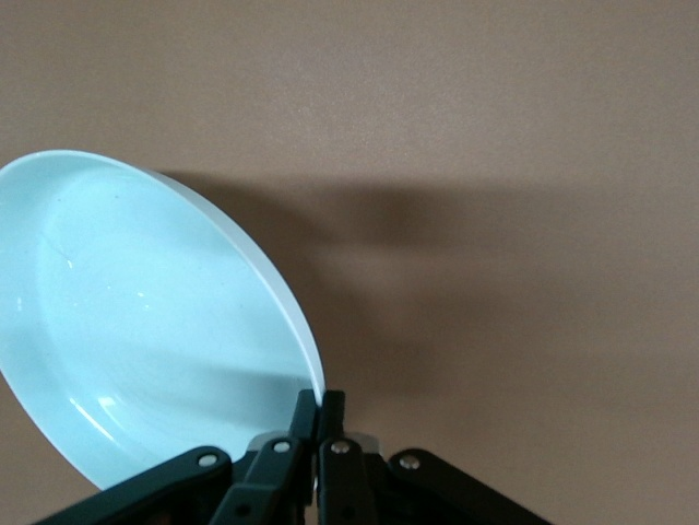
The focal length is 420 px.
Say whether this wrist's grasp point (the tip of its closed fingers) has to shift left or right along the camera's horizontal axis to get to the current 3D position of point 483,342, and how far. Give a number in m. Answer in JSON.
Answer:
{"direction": "right", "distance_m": 0.078}

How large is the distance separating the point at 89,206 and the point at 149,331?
6.0 cm

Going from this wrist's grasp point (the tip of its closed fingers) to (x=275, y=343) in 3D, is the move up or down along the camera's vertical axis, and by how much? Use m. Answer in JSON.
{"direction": "up", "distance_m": 0.027}

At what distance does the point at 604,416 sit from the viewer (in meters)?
0.219

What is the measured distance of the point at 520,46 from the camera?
18.3 centimetres

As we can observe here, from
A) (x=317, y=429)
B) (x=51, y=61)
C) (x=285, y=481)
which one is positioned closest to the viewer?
(x=285, y=481)

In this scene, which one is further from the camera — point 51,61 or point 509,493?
point 509,493

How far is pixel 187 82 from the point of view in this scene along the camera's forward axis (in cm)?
19.8

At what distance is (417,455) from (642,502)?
20.1 cm

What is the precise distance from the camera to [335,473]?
10.5 centimetres

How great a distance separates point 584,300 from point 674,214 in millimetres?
55

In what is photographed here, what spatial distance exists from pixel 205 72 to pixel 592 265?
8.07 inches

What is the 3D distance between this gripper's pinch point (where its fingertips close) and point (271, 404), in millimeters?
33

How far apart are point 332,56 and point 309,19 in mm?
19

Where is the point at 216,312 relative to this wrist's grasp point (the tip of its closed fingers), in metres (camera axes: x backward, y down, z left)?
(-0.014, -0.040, 0.046)

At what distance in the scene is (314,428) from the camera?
0.133 m

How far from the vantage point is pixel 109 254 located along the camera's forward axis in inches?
7.04

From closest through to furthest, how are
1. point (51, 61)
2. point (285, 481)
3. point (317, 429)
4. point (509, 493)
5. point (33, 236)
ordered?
point (285, 481) → point (317, 429) → point (33, 236) → point (51, 61) → point (509, 493)

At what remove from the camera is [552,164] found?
0.633 ft

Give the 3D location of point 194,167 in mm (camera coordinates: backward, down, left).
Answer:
(-207, -47, 77)

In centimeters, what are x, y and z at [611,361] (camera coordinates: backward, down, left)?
(-21.2, 4.9, -13.1)

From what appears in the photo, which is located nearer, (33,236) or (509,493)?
(33,236)

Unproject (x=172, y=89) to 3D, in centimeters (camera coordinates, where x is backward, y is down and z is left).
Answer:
(-20.0, -8.3, 8.6)

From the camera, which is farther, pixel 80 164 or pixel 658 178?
pixel 658 178

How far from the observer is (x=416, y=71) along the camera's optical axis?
189 millimetres

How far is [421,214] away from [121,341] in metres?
0.153

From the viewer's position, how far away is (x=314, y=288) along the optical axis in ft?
0.710
